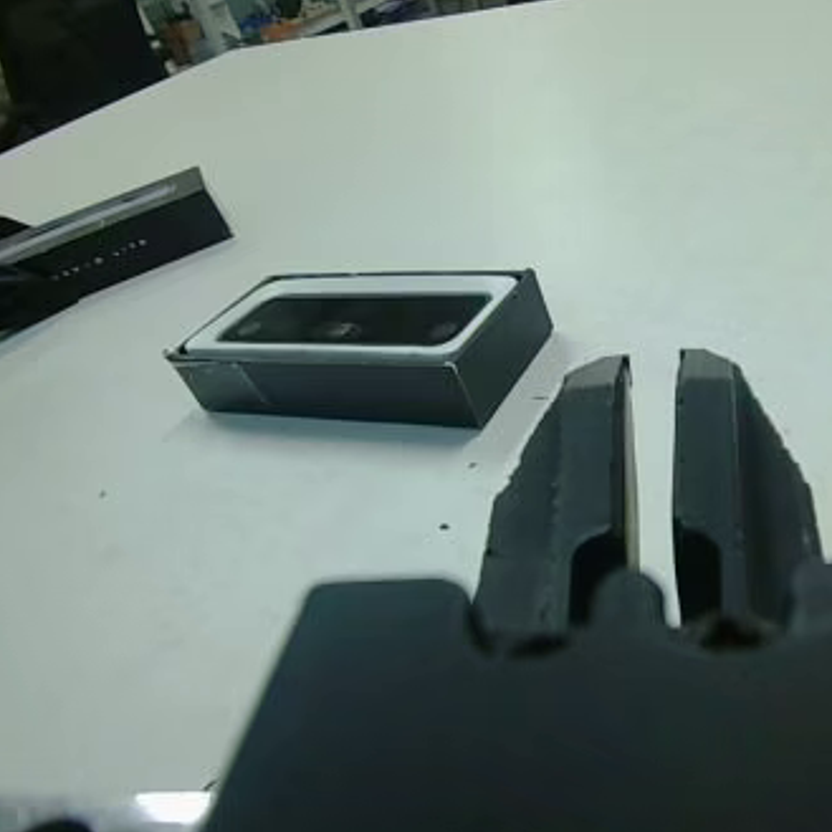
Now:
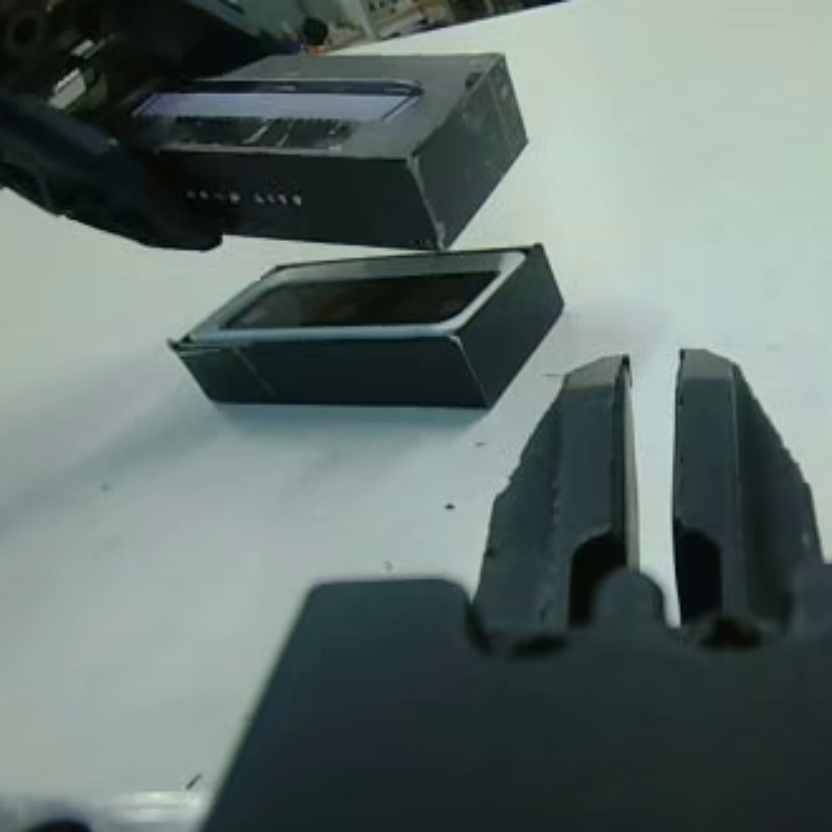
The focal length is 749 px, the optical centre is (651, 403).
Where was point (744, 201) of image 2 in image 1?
[726, 227]
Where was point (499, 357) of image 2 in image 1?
[490, 379]
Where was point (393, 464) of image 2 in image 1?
[387, 480]
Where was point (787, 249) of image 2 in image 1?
[766, 279]
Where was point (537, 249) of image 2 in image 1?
[528, 273]
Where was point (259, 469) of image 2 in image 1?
[255, 480]
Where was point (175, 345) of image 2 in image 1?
[171, 355]
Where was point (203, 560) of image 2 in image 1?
[203, 570]
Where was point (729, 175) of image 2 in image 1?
[711, 200]
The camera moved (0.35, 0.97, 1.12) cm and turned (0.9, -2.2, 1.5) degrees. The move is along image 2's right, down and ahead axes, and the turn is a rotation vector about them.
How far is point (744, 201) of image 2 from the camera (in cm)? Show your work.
In image 1: (726, 227)
Lens distortion: small
Without the rotation = (726, 227) rotated by (-0.9, 2.2, -1.5) degrees = (750, 236)
Parallax in y = 236 - 201 = 35 px
Pixels from centre = 236 - 403 = -167 px
Depth = (focal length * move down - pixels from centre * move ahead) / parallax = (749 * 0.97 - (-167) * 1.12) / 35 = (726.53 - (-187.04)) / 35 = 913.57 / 35 = 26.1 cm
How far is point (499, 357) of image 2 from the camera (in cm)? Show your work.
In image 1: (490, 379)
Lens distortion: small
Without the rotation = (490, 379) rotated by (-0.9, 2.2, -1.5) degrees = (519, 395)
Parallax in y = 395 - 357 = 38 px
Pixels from centre = 395 - 403 = -8 px
Depth = (focal length * move down - pixels from centre * move ahead) / parallax = (749 * 0.97 - (-8) * 1.12) / 38 = (726.53 - (-8.96)) / 38 = 735.49 / 38 = 19.4 cm
